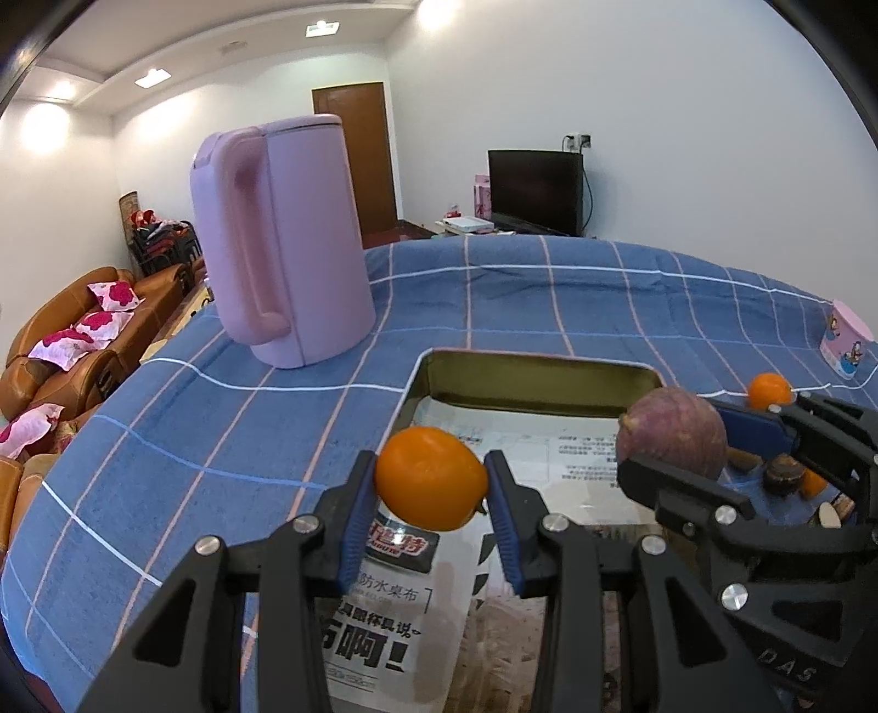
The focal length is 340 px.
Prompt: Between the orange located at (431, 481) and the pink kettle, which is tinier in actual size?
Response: the orange

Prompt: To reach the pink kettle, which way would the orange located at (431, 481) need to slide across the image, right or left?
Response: left

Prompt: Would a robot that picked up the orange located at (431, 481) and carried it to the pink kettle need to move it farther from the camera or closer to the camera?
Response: farther

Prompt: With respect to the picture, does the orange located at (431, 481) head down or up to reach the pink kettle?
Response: up

